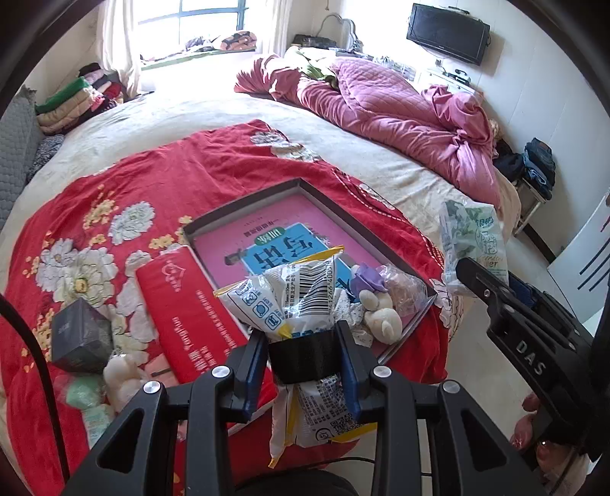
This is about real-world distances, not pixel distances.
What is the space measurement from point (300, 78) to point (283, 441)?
1.086 metres

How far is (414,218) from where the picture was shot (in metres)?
0.423

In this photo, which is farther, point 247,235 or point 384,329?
point 247,235

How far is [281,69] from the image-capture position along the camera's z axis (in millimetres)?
721

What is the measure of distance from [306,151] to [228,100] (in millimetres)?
617

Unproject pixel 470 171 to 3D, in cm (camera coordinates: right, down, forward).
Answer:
(48.6, -27.8, 50.9)

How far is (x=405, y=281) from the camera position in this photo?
27.7 centimetres

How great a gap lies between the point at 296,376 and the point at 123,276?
0.325 m

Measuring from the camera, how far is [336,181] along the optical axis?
43.4 centimetres

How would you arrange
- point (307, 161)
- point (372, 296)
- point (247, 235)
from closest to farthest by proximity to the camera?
point (372, 296) < point (247, 235) < point (307, 161)

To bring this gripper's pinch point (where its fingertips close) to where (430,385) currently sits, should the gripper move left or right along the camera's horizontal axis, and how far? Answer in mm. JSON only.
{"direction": "right", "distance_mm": 48}

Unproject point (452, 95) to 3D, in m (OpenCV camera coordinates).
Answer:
(0.514, -0.590, 0.514)

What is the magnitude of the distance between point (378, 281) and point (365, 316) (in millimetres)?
43

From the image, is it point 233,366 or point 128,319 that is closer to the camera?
point 233,366

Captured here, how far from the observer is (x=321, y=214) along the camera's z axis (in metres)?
0.388

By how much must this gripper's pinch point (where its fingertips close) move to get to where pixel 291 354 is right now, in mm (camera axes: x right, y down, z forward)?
(-4, 2, -36)

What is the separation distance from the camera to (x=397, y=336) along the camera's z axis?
0.238 m

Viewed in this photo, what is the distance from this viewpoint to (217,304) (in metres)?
0.194

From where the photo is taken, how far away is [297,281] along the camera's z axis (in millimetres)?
109

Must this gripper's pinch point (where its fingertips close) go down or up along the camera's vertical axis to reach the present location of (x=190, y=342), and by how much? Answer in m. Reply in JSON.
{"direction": "down", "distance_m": 0.026}

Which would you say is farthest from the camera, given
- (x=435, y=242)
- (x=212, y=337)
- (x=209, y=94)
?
(x=209, y=94)

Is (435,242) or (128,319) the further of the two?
(435,242)

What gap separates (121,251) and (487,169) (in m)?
0.937

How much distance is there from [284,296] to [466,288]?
0.133 m

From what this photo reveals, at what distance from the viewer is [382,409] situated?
0.208 ft

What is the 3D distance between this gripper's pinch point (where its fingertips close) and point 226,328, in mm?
83

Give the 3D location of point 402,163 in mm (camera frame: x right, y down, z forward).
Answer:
(276, -288, 565)
